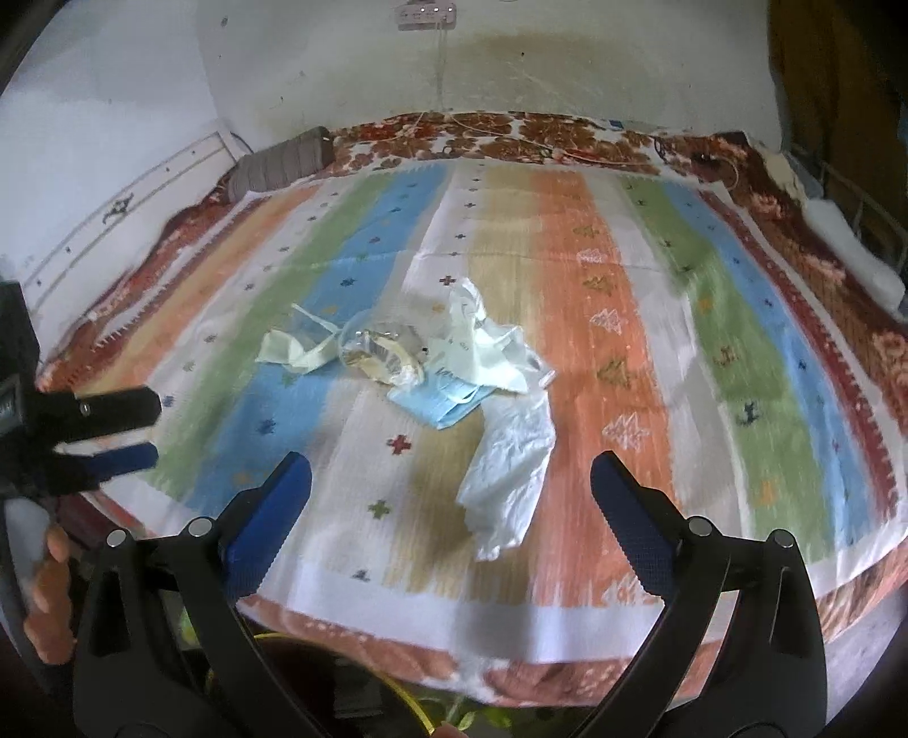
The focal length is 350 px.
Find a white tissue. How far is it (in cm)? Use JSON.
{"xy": [499, 493], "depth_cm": 22.6}
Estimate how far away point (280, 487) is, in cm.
8.4
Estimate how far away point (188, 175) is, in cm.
90.3
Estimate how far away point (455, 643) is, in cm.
17.2
